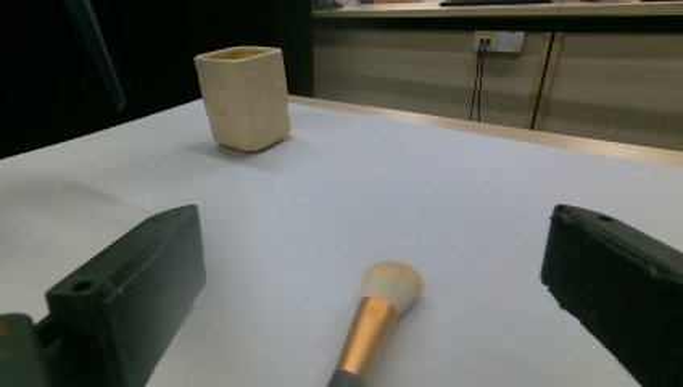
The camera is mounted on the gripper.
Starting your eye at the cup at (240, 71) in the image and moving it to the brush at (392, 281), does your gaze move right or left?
Right.
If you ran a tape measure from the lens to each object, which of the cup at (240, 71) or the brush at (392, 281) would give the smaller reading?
The brush.
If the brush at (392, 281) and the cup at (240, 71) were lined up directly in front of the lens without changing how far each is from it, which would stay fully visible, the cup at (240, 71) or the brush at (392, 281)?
The brush.
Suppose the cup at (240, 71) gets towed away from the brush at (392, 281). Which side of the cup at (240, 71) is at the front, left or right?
Left.
